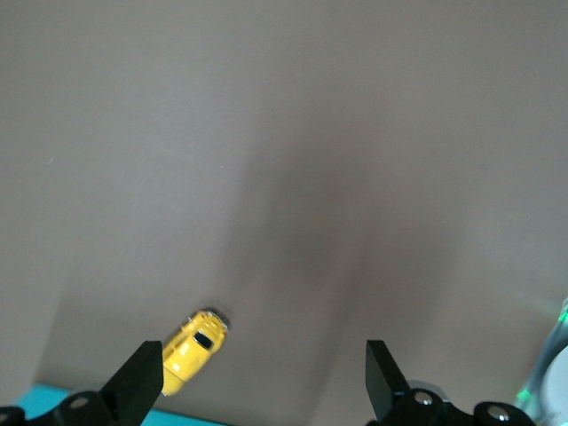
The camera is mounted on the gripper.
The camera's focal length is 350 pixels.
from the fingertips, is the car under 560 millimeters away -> Yes
